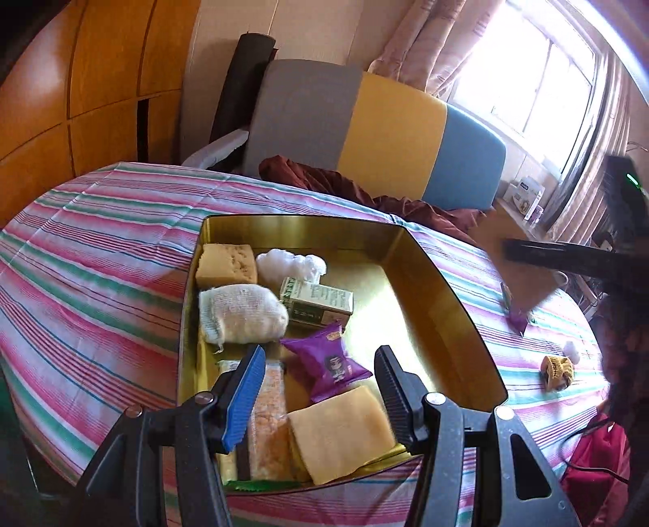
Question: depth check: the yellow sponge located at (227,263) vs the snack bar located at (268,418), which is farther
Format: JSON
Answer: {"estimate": "yellow sponge"}

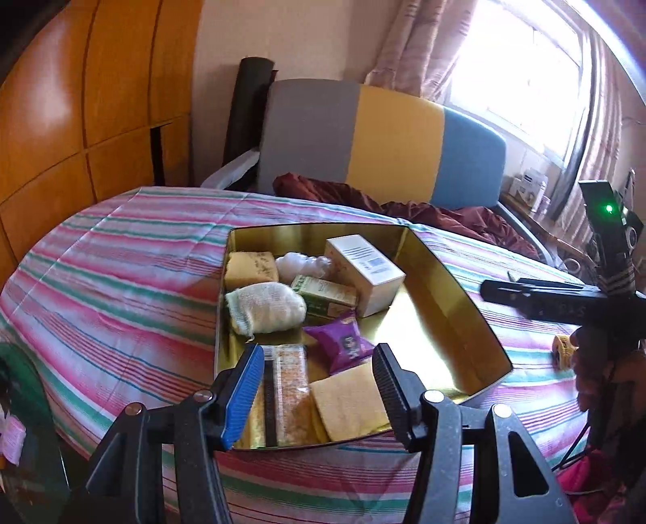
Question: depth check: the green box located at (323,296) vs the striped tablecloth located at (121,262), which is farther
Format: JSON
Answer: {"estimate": "striped tablecloth"}

